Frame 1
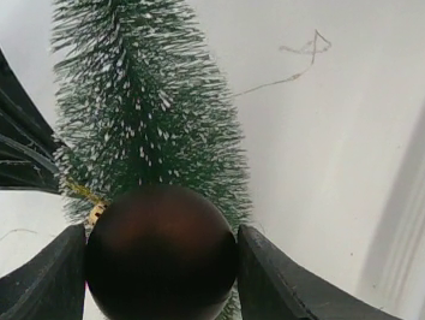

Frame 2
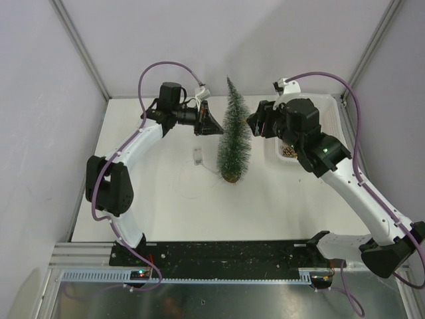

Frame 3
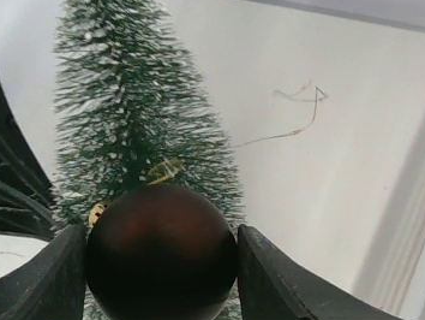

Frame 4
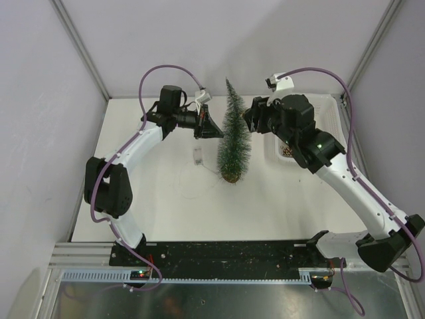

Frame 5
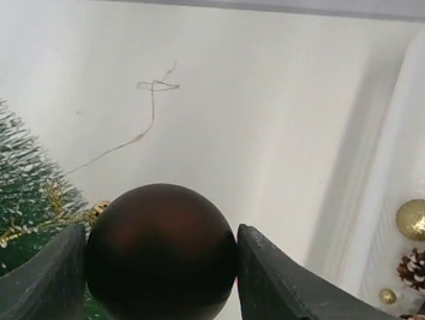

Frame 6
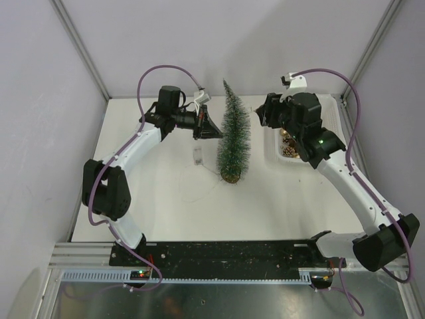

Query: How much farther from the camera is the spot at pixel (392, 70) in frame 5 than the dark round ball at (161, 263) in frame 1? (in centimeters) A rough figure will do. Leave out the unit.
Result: 41
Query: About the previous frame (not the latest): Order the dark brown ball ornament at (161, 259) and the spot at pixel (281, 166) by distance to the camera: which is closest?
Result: dark brown ball ornament at (161, 259)
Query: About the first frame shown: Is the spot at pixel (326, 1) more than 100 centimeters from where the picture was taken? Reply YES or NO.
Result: NO
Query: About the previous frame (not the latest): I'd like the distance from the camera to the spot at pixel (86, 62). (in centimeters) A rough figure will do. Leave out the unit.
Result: 60
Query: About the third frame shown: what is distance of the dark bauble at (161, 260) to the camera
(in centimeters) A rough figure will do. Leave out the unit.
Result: 13
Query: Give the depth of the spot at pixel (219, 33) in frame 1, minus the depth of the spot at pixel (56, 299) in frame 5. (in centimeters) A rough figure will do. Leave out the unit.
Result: 51
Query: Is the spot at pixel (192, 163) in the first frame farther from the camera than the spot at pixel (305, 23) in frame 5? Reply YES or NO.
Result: NO
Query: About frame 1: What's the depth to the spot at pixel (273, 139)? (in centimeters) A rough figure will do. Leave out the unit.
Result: 53
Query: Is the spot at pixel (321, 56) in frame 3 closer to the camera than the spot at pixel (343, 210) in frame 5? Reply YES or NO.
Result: NO
